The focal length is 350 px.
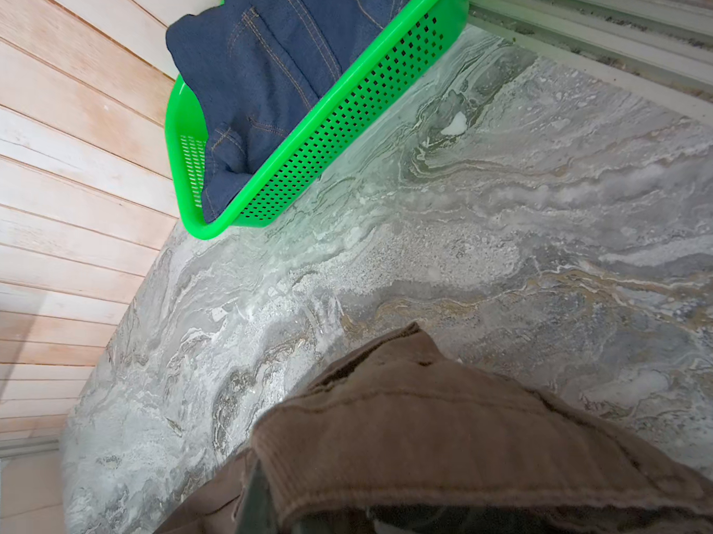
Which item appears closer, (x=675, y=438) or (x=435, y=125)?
(x=675, y=438)

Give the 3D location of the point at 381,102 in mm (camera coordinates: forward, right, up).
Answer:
(355, 19, 148)

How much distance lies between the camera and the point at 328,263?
390 mm

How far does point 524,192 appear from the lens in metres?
0.305

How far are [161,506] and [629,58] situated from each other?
27.57 inches

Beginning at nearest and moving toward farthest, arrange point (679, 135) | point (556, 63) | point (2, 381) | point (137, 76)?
point (679, 135), point (556, 63), point (137, 76), point (2, 381)

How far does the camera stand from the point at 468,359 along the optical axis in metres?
0.301

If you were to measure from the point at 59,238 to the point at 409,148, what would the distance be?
56.8cm

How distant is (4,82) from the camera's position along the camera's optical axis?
35.7cm

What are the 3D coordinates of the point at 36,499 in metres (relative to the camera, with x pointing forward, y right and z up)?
(0.677, -0.760, -0.529)

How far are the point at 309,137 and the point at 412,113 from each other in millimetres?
106

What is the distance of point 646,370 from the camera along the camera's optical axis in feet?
0.834

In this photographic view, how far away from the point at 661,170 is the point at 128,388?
741mm

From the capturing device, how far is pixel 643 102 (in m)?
0.284

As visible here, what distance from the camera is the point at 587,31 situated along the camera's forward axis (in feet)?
1.067

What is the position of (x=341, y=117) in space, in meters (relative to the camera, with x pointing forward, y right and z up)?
(0.338, -0.018, 0.131)

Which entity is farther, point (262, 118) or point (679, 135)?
point (262, 118)

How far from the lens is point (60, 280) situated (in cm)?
54.2

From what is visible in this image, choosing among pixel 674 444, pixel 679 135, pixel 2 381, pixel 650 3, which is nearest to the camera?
pixel 674 444

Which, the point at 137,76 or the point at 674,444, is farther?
the point at 137,76

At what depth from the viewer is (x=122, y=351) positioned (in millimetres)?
619

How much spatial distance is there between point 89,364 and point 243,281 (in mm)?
553

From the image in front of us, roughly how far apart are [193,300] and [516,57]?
0.475m
